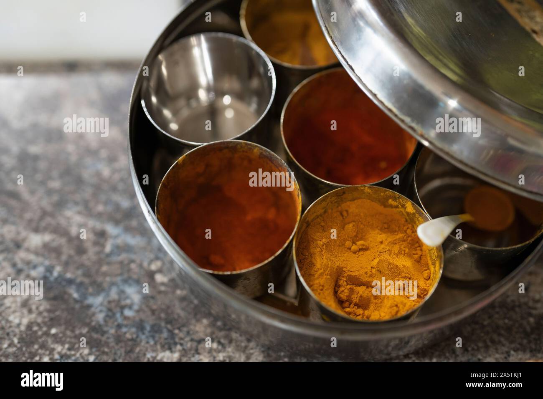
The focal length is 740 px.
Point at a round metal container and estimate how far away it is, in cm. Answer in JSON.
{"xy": [336, 201], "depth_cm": 32.4}
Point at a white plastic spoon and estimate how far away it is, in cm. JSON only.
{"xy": [440, 228], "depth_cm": 30.7}
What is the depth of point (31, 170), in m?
0.38
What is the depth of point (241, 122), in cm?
39.1
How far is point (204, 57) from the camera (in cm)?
38.1
